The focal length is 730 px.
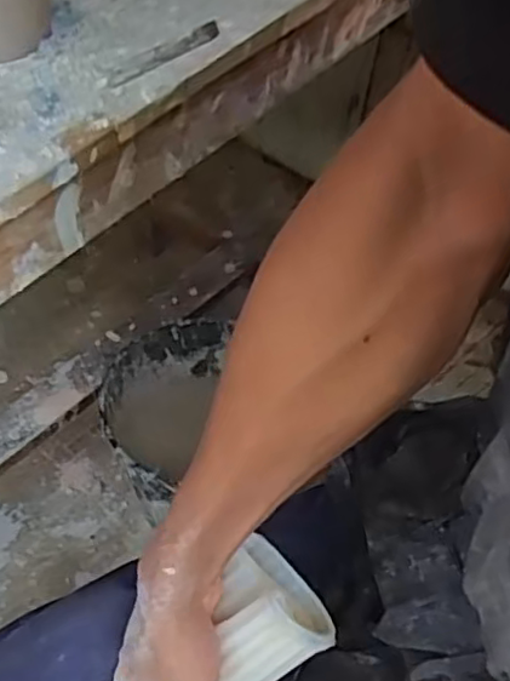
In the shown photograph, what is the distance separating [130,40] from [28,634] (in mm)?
446

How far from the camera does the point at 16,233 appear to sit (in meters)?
0.526

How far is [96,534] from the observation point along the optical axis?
1.118 m

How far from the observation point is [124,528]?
3.713ft

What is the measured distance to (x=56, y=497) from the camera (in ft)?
3.783

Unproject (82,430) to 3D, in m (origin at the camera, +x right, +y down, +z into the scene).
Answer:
(-0.299, 0.157, 1.235)

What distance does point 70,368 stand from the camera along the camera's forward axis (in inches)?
45.82

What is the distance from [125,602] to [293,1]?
0.474 metres

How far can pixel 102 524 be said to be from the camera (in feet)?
3.716

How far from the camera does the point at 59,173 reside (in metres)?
0.511

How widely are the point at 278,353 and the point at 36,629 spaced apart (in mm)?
308

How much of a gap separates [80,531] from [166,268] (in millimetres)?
645

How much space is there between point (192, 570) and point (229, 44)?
0.403 metres

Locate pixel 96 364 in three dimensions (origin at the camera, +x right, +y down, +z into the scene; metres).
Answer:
(-0.257, 0.042, 1.171)

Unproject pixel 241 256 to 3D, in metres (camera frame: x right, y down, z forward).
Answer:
(-0.033, -0.134, 1.364)

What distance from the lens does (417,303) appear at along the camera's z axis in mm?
315

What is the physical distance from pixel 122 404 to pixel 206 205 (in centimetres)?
67.6

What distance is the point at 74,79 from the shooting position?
564 mm
